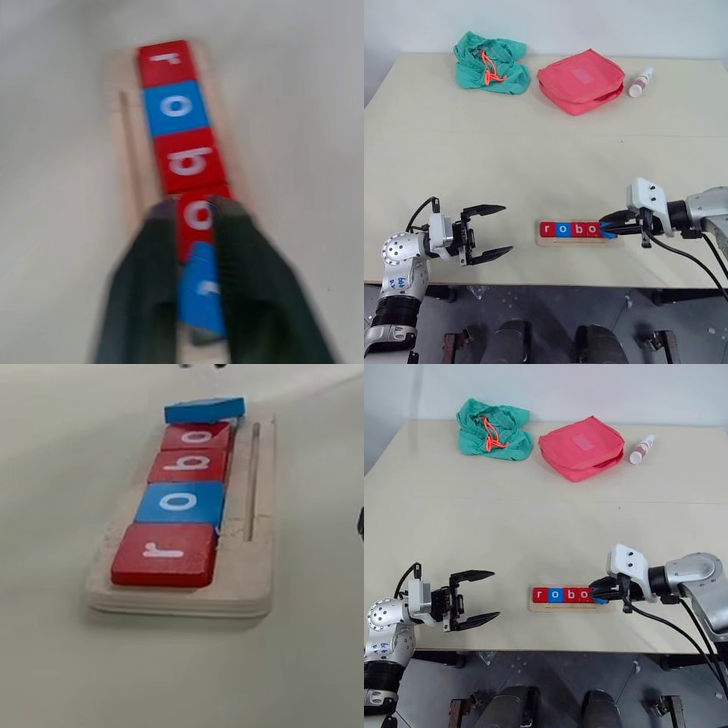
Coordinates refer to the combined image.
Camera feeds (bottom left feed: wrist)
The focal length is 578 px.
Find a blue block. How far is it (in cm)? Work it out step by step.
Pixel: (206, 408)
Endpoints: (165, 412), (243, 410)
Size in pixels = √((243 − 165)² + (412 − 410)²) = 78 px
Real size ≈ 4.0 cm
Distance from the camera = focal length × real size / size in pixels = 578 × 4.0 / 78 = 29.6 cm
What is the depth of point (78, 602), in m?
0.199
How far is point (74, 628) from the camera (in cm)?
18.7
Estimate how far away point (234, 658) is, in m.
0.166
